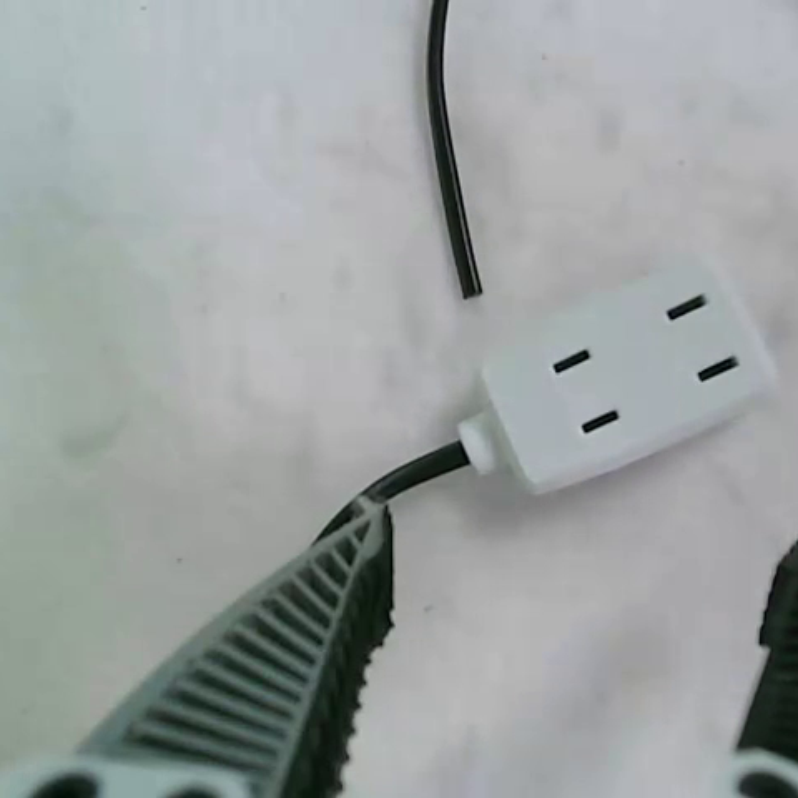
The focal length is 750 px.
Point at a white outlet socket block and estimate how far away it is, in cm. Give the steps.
Pixel: (625, 379)
Opposite edges: (496, 428), (748, 320)
Size in pixels = √((748 - 496)² + (428 - 320)²) = 274 px
Actual size ≈ 4.6 cm
Distance from the camera = focal length · actual size / size in pixels = 750 · 4.6 / 274 = 12.6 cm
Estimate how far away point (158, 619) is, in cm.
16.2
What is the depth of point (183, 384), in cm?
16.4
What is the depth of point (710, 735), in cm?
14.2
